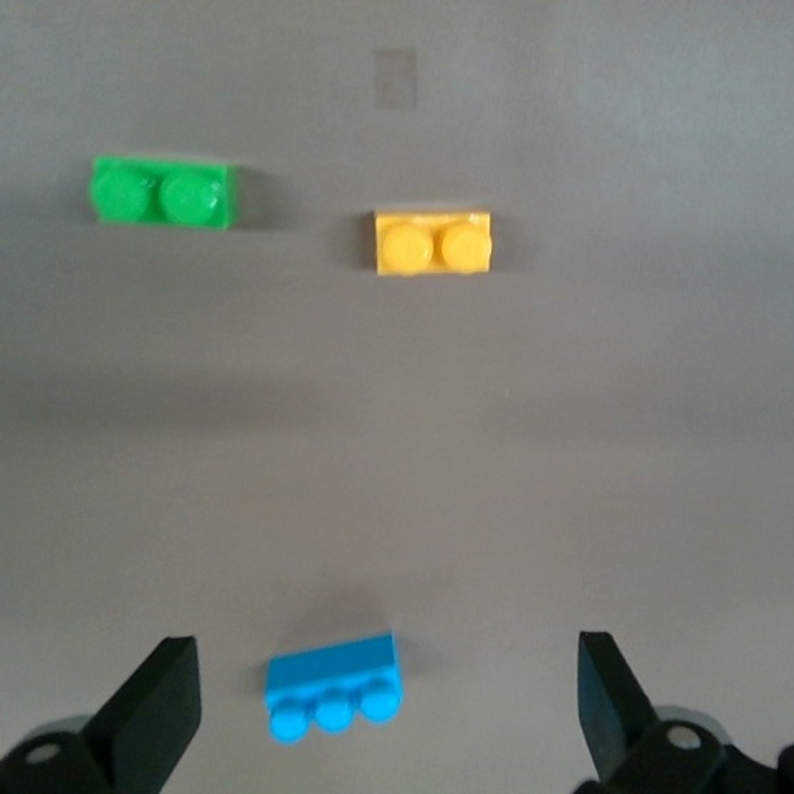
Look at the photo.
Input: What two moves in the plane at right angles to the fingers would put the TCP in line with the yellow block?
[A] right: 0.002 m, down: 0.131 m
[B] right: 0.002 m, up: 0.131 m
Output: B
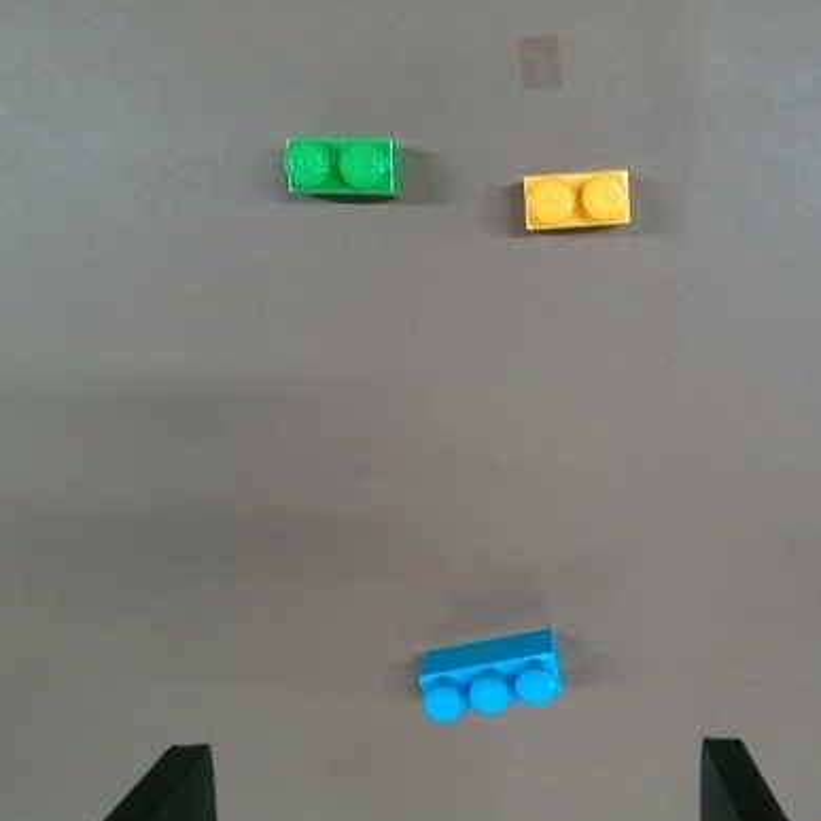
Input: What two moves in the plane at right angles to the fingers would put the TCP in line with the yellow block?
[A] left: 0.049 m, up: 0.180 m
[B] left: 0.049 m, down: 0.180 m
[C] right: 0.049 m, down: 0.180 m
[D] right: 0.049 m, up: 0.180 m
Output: D
